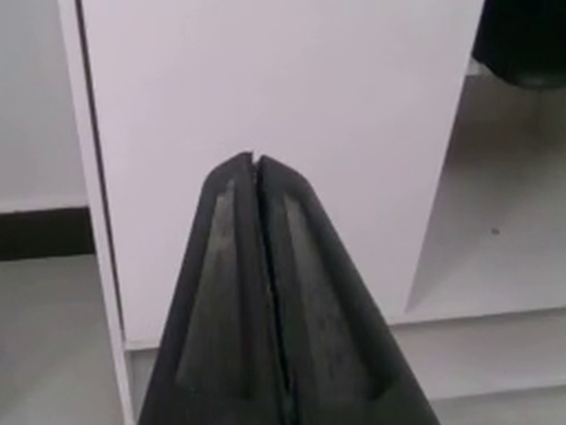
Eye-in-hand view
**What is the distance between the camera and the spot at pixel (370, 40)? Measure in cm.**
41.8 cm

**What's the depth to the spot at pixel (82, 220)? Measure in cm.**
78.0 cm

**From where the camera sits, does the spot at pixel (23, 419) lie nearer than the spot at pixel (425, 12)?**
no

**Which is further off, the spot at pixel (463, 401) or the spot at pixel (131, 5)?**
the spot at pixel (463, 401)

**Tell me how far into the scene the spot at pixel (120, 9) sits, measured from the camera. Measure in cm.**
36.7 cm

